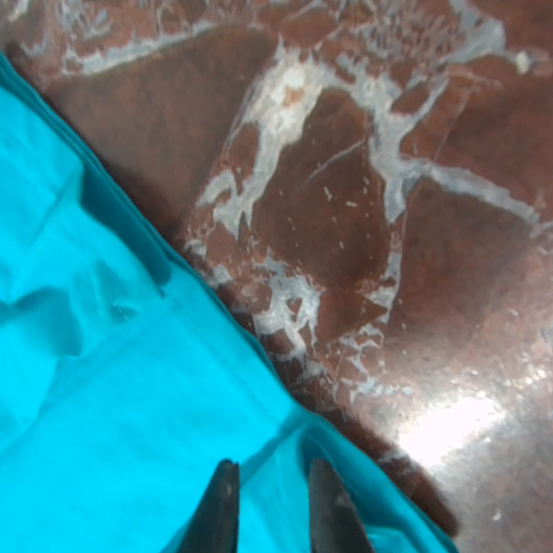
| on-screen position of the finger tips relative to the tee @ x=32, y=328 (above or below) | below |
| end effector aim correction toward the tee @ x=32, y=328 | 86 millimeters left and 1 millimeter up |
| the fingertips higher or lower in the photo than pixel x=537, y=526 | higher |
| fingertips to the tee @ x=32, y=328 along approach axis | 56 millimeters |
